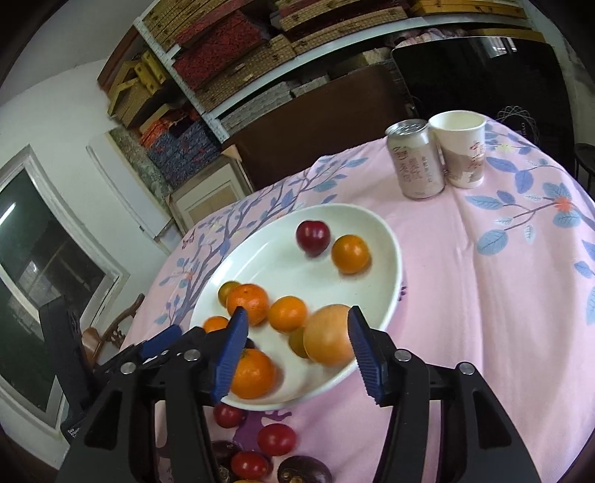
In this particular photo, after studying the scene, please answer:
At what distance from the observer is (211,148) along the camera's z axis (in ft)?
3.837

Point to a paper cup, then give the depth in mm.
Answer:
(463, 148), 186 mm

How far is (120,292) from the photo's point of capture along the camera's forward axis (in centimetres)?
103.0

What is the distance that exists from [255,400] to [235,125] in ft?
3.965

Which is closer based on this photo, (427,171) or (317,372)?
(317,372)

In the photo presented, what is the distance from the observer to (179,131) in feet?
3.906

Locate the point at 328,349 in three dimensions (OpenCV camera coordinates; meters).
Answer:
(0.021, 0.070, 0.157)

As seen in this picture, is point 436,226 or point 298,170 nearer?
point 436,226

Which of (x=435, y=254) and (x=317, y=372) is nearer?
(x=317, y=372)

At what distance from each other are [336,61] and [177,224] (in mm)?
1417

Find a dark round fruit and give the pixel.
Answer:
(305, 471)

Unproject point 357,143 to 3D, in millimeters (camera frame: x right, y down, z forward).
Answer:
(263, -494, 919)

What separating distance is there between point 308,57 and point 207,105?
1.801 ft

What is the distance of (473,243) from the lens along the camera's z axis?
0.174 m

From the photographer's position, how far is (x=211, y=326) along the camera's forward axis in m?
0.222

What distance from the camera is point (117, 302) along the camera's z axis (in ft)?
3.285

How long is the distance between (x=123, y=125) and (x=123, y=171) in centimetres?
37.0

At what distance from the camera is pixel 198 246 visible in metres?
0.518

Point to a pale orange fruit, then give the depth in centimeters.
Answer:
(329, 340), 15.9 centimeters

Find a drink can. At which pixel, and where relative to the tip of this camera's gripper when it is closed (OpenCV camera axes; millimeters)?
(416, 159), offset (133, -144, 93)

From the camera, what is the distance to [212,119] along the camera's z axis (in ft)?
3.236
